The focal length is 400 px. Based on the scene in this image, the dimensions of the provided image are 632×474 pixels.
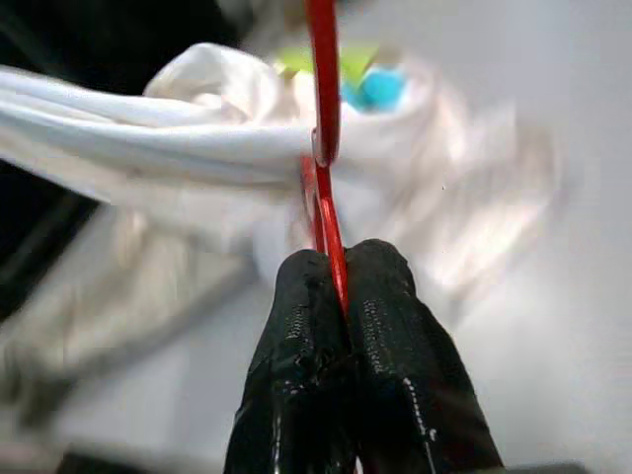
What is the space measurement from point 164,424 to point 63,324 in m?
0.145

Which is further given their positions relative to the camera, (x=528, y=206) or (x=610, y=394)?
(x=528, y=206)

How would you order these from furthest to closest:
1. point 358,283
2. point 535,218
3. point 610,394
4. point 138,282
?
1. point 138,282
2. point 535,218
3. point 610,394
4. point 358,283

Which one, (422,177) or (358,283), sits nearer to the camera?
(358,283)

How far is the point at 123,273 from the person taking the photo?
1.124 ft

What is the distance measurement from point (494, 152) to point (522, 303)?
0.114m

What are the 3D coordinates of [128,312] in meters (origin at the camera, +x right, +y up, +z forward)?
(-0.148, -0.063, 0.314)

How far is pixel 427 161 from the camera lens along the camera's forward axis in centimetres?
25.9

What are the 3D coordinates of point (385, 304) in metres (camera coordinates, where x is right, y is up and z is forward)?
(0.012, -0.012, 0.066)

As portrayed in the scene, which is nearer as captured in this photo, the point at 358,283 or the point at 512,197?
the point at 358,283

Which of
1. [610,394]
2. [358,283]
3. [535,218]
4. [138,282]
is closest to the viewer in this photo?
[358,283]

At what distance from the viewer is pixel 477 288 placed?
0.201 metres

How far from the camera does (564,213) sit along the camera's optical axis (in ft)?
0.676

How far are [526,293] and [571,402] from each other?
52mm

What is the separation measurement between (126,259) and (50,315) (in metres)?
0.078

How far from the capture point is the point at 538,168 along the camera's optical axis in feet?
0.764

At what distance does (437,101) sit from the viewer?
1.041ft

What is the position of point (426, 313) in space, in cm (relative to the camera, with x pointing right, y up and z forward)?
(2.0, -1.4, 7.0)

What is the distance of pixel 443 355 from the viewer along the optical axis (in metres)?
0.061

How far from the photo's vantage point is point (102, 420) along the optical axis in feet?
0.925

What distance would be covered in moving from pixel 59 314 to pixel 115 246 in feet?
0.245

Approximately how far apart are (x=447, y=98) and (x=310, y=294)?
0.999 ft

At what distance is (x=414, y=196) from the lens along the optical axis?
0.823 feet
